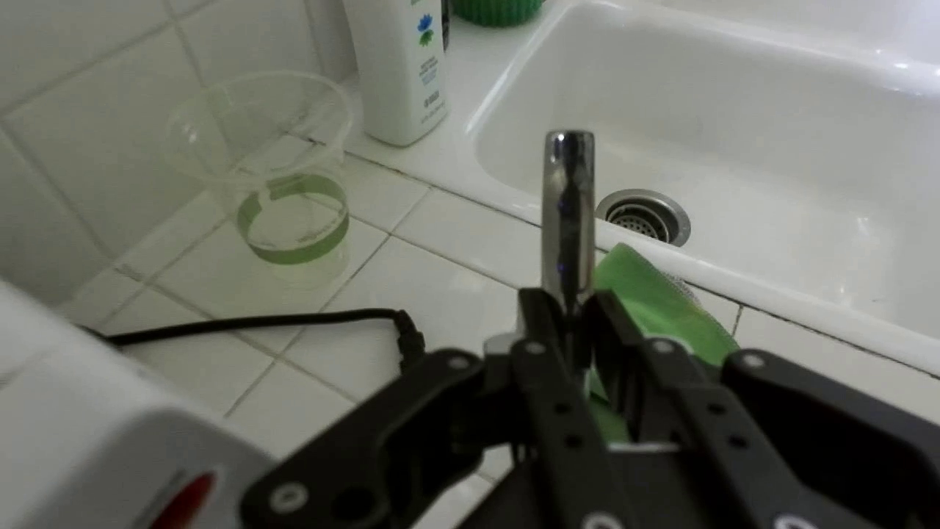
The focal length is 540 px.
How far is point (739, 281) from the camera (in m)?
0.345
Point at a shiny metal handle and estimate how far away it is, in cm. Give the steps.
Pixel: (566, 184)
Edge pixels: (568, 131), (568, 315)
Size in the image = 315 − 131 = 184 px
Physical size ≈ 5.6 cm
Depth = focal length × physical size ÷ size in the image = 540 × 5.6 ÷ 184 = 16.4 cm
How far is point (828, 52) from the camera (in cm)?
59.1
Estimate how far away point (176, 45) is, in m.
0.337
